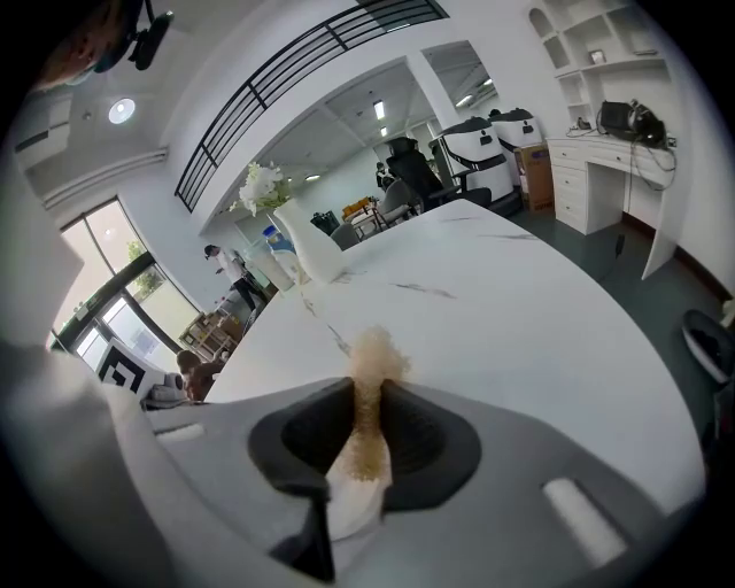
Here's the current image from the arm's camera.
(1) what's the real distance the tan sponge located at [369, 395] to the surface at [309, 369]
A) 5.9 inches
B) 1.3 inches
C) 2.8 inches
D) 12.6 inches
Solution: A
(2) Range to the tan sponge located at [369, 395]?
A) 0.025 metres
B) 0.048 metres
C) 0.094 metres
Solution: C
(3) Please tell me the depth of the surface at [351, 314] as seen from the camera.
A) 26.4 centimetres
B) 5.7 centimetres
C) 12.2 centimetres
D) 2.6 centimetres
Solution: A
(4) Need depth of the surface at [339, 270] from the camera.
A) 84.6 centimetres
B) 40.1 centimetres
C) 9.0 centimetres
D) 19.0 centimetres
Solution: B
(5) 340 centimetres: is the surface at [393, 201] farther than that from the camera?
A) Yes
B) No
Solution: B
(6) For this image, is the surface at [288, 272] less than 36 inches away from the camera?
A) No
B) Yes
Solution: B
